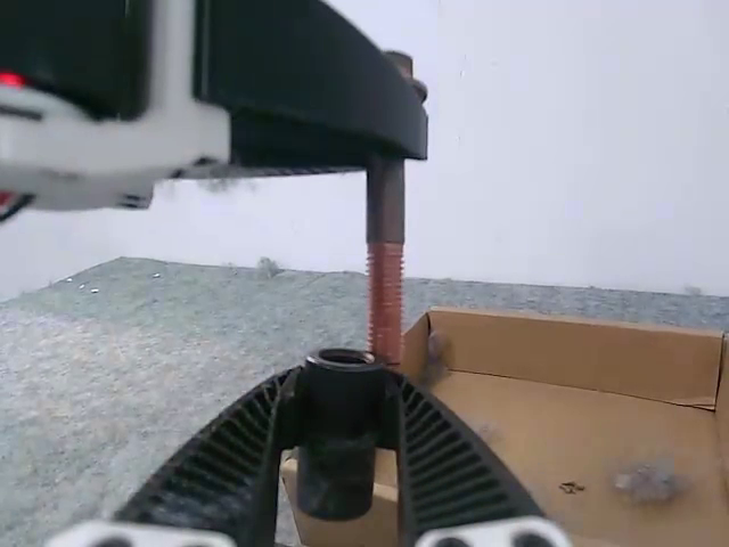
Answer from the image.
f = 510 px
Q1. How far away does the surface at (416, 233) sit from the point where this was shot? Use mm.
A1. 466 millimeters

Q2. The black sleeve located at (338, 450) or the surface at (33, 234), farther from camera?
A2. the surface at (33, 234)

Q3. Camera-to-surface at (429, 89) range? Use mm.
A3. 414 millimeters

